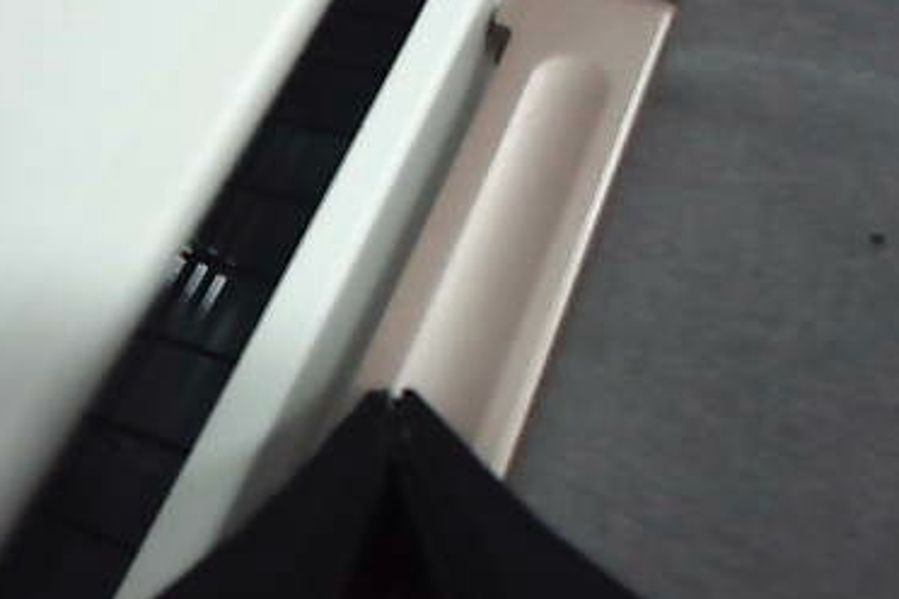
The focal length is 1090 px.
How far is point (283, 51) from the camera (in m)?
0.156
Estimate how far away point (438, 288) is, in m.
0.140
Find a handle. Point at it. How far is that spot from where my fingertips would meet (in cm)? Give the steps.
Where the fingertips would meet: at (399, 470), depth ≈ 12.3 cm
Handle: at (477, 307), depth ≈ 13.8 cm
Ahead = object depth - fingertip depth = 13.8 - 12.3 = 1.5 cm
Right of the fingertips ≈ 1.0 cm
Down from the fingertips ≈ -1.7 cm
Straight-line distance = sqrt(ahead^2 + right^2 + down^2) = sqrt(1.5^2 + 1.0^2 + (-1.7)^2) = 2.5 cm
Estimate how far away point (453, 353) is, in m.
0.135
